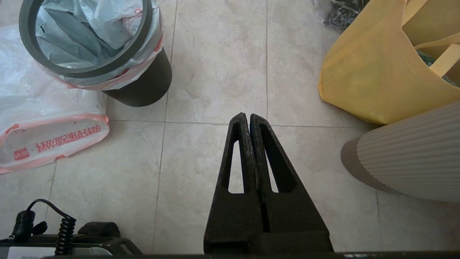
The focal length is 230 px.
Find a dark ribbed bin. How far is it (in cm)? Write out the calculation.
Position in the image: (147, 89)
Opposite edges: (121, 102), (170, 67)
Span in pixels = √((170 - 121)² + (102 - 67)²) = 60 px
Physical span ≈ 16.9 cm
Distance = focal length · physical span / span in pixels = 230 · 16.9 / 60 = 64.8 cm
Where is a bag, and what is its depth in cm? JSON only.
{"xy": [379, 82], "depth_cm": 51.9}
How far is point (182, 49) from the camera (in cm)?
74.0
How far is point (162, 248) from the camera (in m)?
0.616
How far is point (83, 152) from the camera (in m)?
0.673
